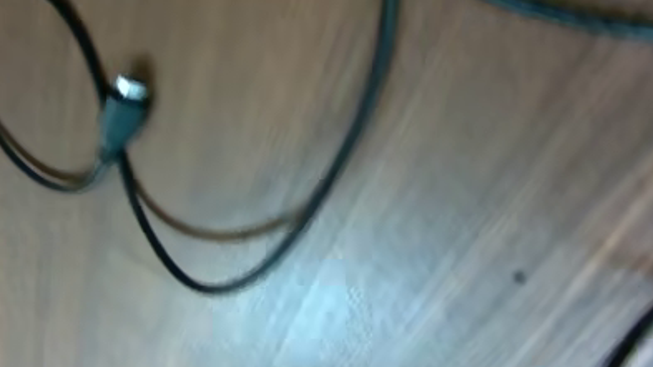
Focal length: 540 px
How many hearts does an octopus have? Three hearts
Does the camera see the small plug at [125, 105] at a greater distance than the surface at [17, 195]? No.
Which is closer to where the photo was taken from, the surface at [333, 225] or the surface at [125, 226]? The surface at [333, 225] is nearer.
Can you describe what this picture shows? A blurry close-up shows a dark cable with a metal-tipped connector looping over a wood-grain surface, with parts of other dark cords at the edges.
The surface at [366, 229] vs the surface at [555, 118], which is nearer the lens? Looks like the surface at [555, 118].
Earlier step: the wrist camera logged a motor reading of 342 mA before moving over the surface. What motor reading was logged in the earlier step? The logged motor reading was 342 mA.
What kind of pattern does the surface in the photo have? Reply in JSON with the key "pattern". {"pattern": "wood grain"}
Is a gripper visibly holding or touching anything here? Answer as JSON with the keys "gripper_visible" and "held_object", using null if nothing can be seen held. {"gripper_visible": false, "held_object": null}
